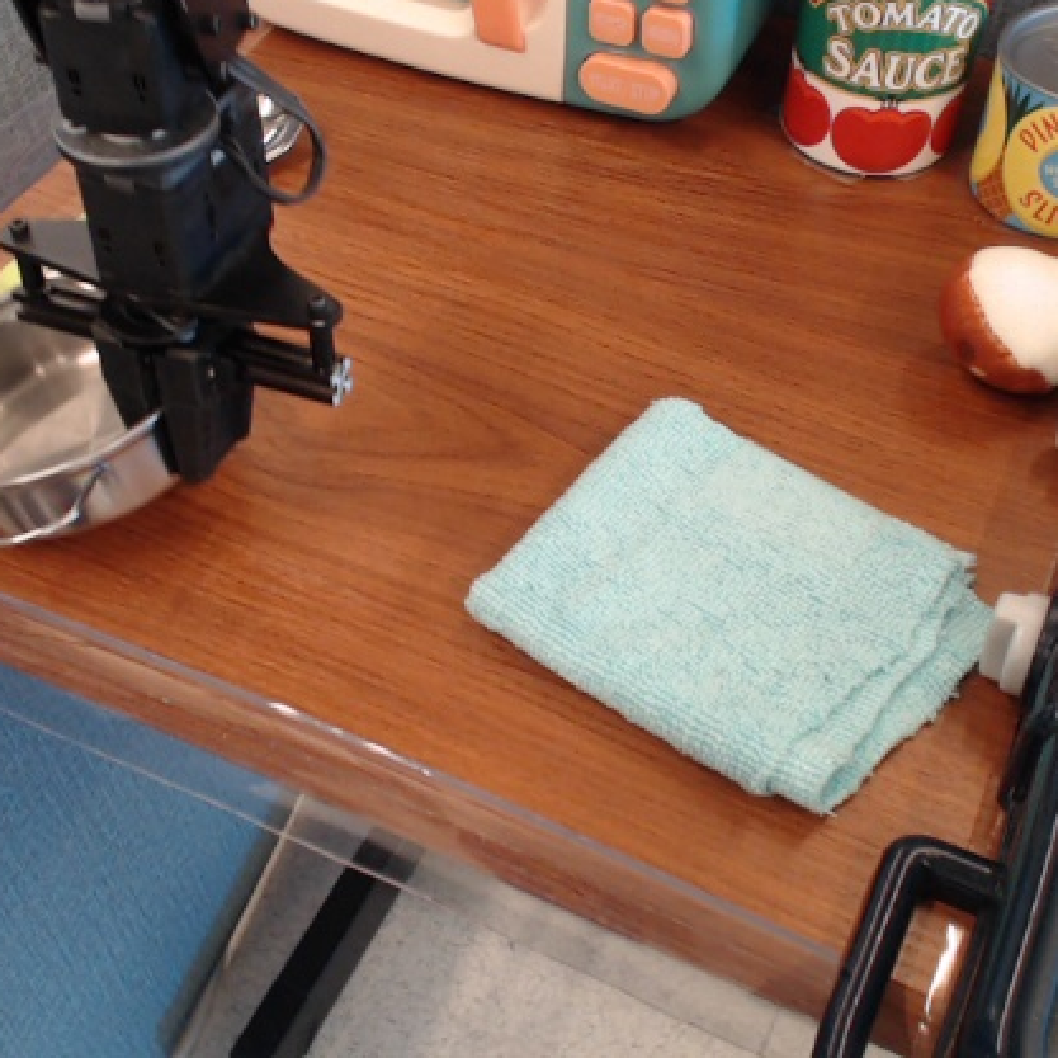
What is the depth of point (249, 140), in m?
0.41
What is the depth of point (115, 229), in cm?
39.3
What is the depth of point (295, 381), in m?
0.41
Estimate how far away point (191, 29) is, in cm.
35.5
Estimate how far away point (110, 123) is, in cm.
37.1
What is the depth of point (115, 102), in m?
0.37
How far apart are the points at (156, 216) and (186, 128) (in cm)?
2.4
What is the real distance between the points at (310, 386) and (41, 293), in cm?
8.7
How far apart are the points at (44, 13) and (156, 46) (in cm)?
2.6
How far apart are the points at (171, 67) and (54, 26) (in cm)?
2.7
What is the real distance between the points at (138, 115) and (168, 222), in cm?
2.9
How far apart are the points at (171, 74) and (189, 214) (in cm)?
3.8
